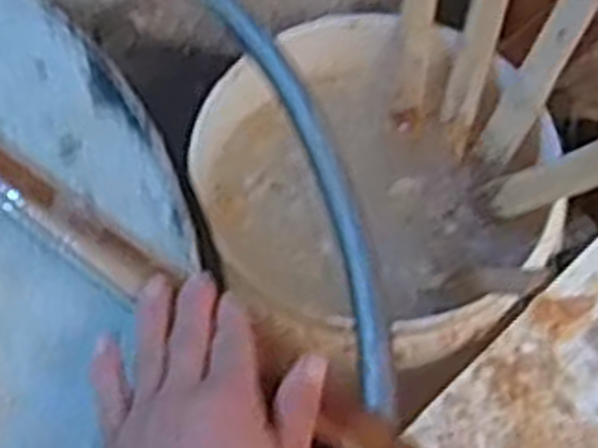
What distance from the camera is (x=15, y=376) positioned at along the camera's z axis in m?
0.52

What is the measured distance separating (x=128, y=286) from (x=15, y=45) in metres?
0.19

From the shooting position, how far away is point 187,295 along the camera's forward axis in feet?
1.71

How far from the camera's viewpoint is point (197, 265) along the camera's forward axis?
1.808ft

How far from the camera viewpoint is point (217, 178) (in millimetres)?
876

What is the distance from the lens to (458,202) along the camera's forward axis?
85.5cm

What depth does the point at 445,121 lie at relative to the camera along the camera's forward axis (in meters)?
0.87

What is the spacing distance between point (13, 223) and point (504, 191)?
0.40 meters

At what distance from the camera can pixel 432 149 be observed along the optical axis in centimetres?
87.4

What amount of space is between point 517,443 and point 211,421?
0.32 meters

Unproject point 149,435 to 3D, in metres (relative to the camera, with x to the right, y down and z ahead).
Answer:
(-0.063, 0.090, 0.449)

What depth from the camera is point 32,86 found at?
0.62m

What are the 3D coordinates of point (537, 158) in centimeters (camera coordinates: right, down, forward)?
(18.9, -5.1, 83.0)

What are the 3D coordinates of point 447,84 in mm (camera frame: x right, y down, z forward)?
(121, -113, 863)

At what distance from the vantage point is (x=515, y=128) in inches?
32.84
